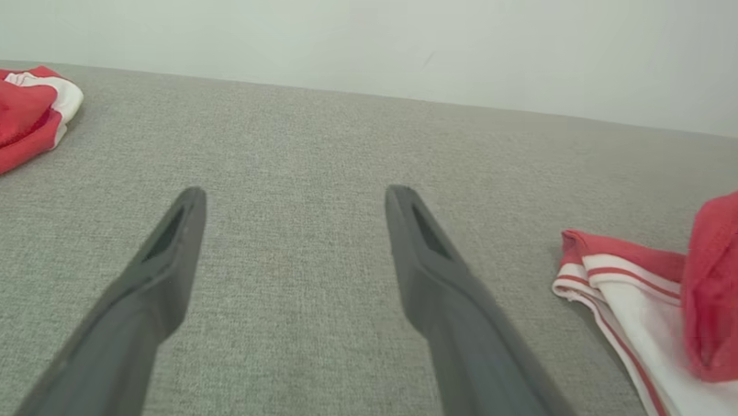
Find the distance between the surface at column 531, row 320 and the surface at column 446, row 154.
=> 0.154 metres
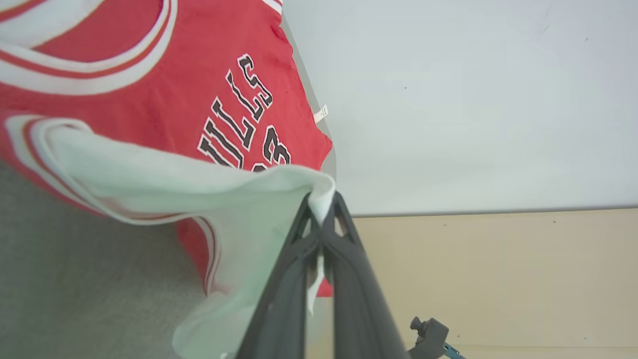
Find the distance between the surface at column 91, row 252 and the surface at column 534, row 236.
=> 1.281 metres
